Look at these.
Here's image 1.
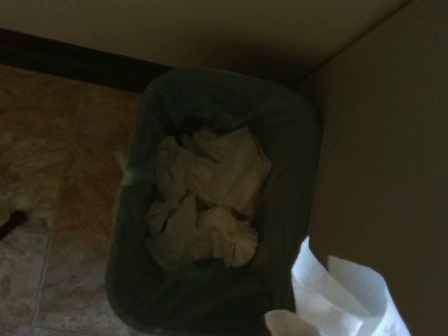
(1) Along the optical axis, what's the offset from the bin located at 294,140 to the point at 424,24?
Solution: -9.9 inches
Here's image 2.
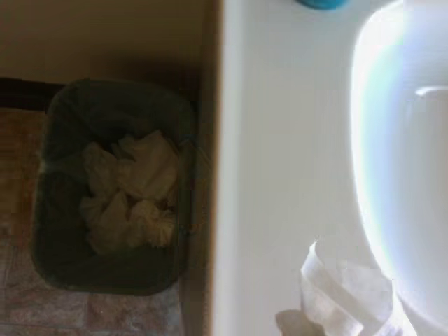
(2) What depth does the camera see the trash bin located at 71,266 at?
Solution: 29.7 inches
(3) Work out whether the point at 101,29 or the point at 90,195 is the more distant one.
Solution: The point at 90,195
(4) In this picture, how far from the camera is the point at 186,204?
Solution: 30.2 inches
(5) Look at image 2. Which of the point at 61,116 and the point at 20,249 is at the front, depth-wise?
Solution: The point at 61,116
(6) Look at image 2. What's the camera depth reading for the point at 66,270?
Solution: 28.8 inches
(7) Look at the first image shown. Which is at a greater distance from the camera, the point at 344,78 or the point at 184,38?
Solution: The point at 184,38
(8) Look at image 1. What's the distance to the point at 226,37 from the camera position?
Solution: 24.7 inches
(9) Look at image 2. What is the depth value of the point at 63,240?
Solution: 31.4 inches
